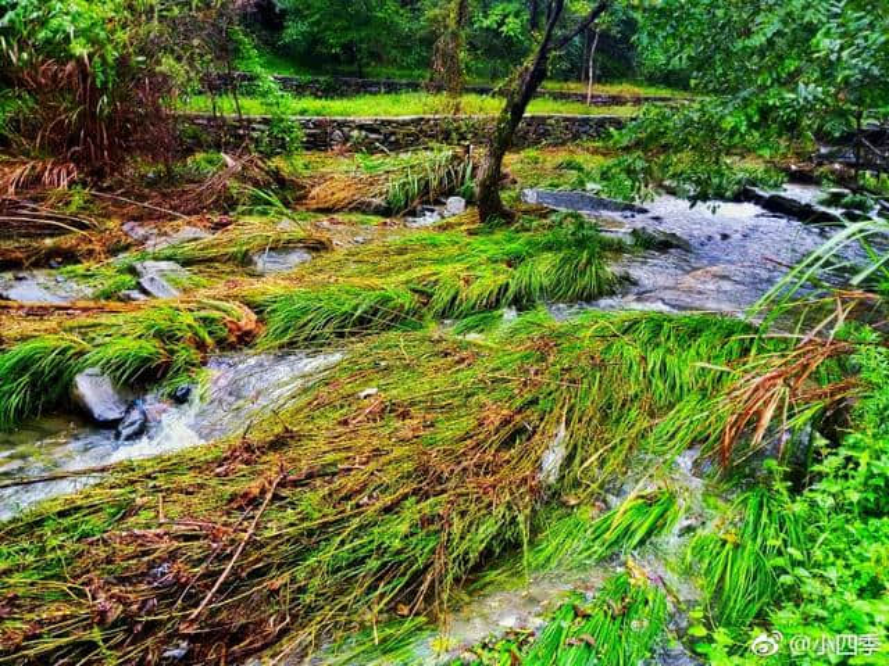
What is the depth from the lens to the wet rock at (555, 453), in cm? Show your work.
Opposite edges: (565, 424), (545, 482)
Real size parallel to the image plane ≈ 25.9 cm
Size in pixels = √((565 − 545)² + (482 − 424)²) = 61 px
Focal length ≈ 590 px
Depth = focal length × real size ÷ size in pixels = 590 × 25.9 ÷ 61 = 250.5 cm
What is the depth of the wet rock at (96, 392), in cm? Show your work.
Opposite edges: (76, 374), (122, 419)
Real size parallel to the image plane ≈ 32.5 cm
Size in pixels = √((122 − 76)² + (419 − 374)²) = 64 px
Depth = focal length × real size ÷ size in pixels = 590 × 32.5 ÷ 64 = 299.6 cm
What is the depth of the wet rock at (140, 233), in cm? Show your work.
Opposite edges: (123, 224), (153, 239)
Real size parallel to the image plane ≈ 29.1 cm
Size in pixels = √((153 − 123)² + (239 − 224)²) = 34 px
Depth = focal length × real size ÷ size in pixels = 590 × 29.1 ÷ 34 = 505.0 cm
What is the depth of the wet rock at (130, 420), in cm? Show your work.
Opposite edges: (143, 401), (118, 440)
Real size parallel to the image plane ≈ 23.1 cm
Size in pixels = √((143 − 118)² + (440 − 401)²) = 46 px
Depth = focal length × real size ÷ size in pixels = 590 × 23.1 ÷ 46 = 296.3 cm
